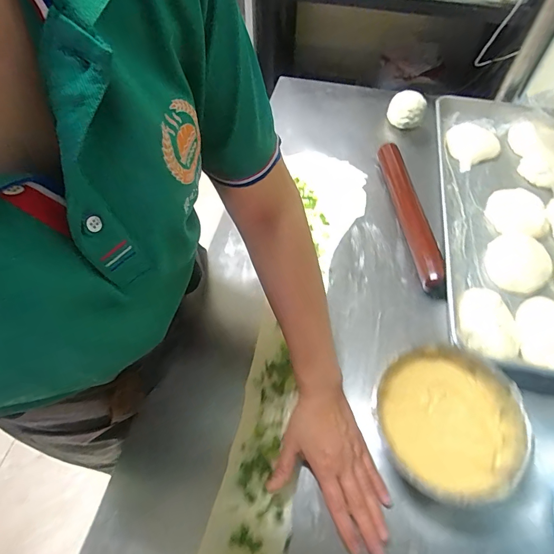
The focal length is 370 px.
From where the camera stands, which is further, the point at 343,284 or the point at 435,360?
the point at 343,284

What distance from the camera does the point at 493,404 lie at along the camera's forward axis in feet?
1.409

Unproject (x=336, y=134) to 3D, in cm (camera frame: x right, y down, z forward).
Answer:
(13.2, -31.8, 82.4)

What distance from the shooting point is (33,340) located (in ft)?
0.714

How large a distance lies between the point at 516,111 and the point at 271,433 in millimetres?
854

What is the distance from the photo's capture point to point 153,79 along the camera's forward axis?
0.224m

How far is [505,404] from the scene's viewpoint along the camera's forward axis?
421mm

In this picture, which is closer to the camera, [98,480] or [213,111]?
[213,111]

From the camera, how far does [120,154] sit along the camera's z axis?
21.4 cm

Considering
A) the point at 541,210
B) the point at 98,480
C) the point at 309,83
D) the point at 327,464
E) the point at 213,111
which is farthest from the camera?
the point at 98,480

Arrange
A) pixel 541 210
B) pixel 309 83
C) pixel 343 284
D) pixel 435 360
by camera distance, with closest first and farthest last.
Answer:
pixel 435 360 < pixel 343 284 < pixel 541 210 < pixel 309 83

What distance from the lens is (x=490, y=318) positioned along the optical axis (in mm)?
522

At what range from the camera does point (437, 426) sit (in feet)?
1.396

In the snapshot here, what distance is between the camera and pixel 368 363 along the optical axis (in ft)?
1.649

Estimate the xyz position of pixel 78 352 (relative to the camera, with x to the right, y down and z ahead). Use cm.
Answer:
(-13.6, 5.2, 25.3)

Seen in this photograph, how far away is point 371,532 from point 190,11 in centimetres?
48.2

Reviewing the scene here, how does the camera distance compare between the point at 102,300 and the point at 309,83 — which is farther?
the point at 309,83

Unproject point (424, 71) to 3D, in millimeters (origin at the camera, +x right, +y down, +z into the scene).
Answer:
(765, -1066, 1922)

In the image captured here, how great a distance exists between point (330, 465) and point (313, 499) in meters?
0.049

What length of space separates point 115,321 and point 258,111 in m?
0.199

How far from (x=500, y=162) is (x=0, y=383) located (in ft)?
2.818

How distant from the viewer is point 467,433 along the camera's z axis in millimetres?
421

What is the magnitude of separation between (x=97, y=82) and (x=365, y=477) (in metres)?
0.438
